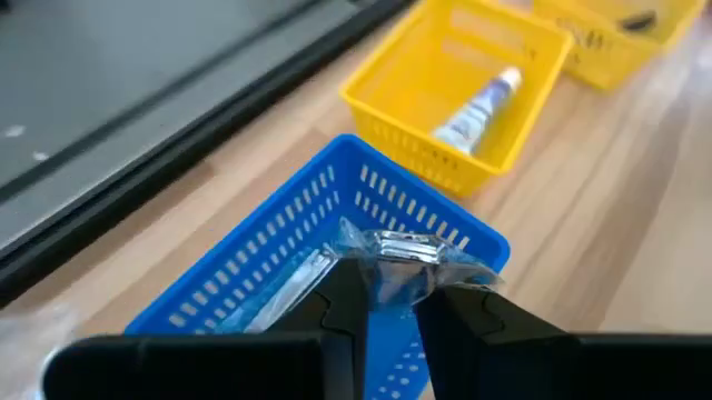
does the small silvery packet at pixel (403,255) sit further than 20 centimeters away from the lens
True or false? false
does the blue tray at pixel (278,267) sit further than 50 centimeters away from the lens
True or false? false
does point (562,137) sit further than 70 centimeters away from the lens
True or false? false
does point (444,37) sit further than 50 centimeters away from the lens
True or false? false
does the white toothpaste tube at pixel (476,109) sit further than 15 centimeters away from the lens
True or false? true
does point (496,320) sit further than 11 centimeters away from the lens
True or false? false
